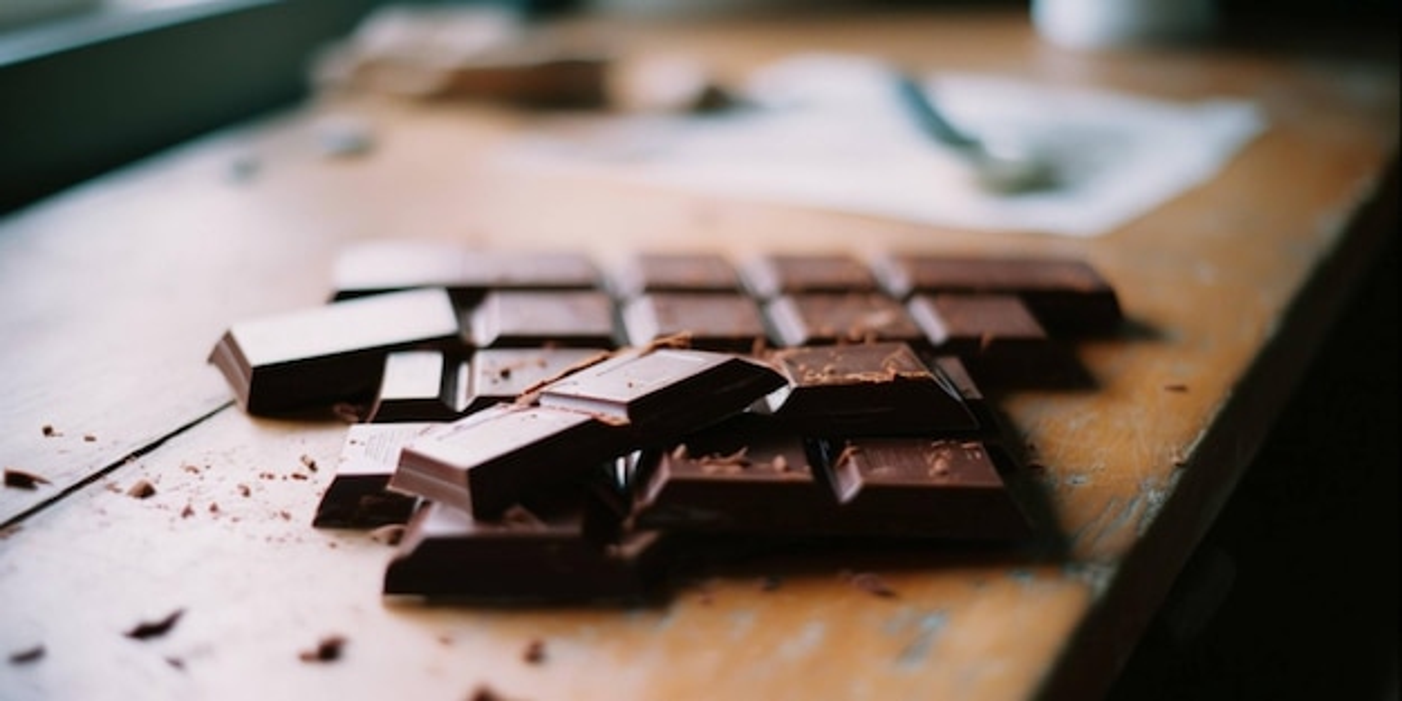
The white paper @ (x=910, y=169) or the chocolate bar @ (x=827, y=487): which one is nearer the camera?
The chocolate bar is closer.
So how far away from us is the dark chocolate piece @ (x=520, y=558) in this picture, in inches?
13.2 in, roughly.
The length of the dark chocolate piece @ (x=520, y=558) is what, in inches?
Around 1.8 in, longest side.
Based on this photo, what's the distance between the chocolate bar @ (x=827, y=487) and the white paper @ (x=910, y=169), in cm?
About 27.0 cm, straight-line.
